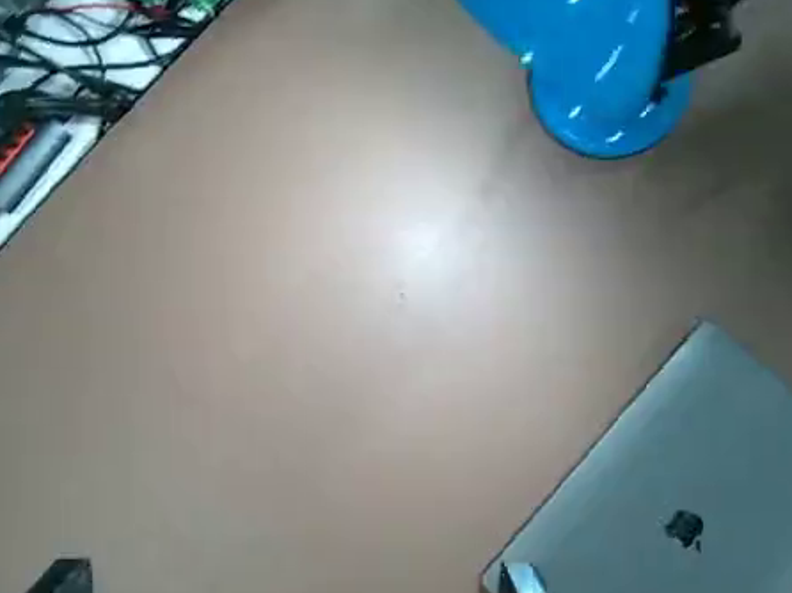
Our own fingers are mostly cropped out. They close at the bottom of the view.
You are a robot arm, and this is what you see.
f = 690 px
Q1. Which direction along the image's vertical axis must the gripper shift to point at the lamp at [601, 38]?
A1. Up

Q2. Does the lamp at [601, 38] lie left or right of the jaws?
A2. Right

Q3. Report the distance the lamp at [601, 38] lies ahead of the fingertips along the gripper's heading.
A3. 0.169 m

